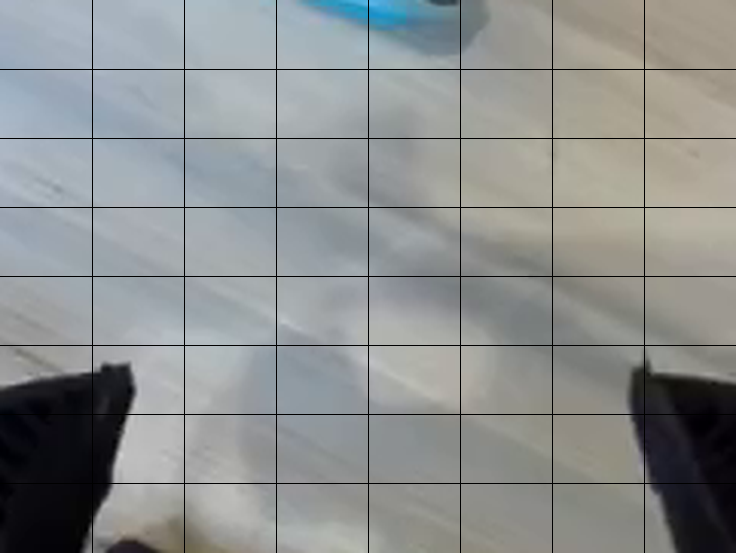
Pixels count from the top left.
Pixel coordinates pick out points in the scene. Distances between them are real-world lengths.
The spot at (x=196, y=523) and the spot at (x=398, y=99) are 176 mm apart.
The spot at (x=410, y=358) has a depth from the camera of 416 mm.
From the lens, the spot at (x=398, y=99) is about 410 mm away.
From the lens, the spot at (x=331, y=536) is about 421 mm away.
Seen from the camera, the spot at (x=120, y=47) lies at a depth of 410 mm.
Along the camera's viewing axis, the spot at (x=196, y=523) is 421 mm out.
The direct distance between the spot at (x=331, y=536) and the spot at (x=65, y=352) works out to 121 mm.
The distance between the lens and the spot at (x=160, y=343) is 417 mm.
